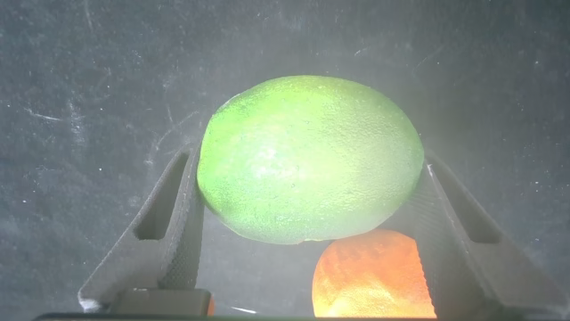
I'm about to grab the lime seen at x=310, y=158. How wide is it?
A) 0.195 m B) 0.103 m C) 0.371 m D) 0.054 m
D
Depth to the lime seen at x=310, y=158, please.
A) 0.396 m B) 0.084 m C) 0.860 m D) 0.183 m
B
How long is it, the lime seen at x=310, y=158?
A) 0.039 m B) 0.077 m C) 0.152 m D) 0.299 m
B
